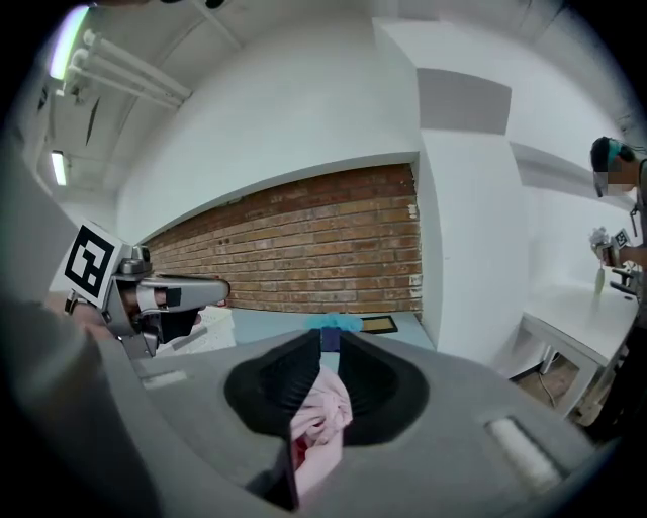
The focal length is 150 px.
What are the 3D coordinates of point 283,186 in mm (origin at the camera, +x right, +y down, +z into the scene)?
(-221, -357, 746)

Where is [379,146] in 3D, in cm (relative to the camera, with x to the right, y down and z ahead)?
(20.4, -41.3, 49.3)

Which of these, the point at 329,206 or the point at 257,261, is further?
the point at 257,261

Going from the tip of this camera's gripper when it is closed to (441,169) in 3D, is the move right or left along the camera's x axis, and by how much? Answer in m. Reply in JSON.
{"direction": "right", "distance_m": 0.389}

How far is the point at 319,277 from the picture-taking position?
74.2 cm

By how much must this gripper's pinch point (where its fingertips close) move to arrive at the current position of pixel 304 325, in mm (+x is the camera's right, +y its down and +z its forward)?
(-87, 264, 543)

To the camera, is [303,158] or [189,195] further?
[189,195]

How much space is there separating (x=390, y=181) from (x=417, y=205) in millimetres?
159

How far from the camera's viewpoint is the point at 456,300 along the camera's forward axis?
0.42 m

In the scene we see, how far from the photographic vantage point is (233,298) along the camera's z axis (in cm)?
90.6

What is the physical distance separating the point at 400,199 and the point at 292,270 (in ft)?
2.03

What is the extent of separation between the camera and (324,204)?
704mm

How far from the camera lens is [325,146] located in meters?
0.54

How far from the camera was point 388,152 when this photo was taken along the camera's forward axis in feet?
1.60

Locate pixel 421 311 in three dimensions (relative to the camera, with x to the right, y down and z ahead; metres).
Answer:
(0.448, 0.265, 0.630)

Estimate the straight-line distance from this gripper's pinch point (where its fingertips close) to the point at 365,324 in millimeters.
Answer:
549

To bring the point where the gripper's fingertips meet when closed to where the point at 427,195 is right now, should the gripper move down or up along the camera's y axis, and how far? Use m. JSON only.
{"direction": "up", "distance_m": 0.273}

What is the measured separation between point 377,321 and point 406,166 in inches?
27.33

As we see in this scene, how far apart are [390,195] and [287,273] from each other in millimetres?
628

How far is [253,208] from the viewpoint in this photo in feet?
2.64

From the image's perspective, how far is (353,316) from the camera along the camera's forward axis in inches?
27.60

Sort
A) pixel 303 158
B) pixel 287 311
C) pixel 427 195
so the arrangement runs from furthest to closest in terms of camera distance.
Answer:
pixel 287 311 → pixel 303 158 → pixel 427 195

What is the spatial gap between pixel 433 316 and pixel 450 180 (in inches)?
19.58

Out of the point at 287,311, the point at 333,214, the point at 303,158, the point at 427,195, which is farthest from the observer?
the point at 287,311

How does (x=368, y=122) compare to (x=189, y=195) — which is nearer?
(x=368, y=122)

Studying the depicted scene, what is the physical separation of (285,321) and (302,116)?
3.177ft

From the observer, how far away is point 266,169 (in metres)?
0.61
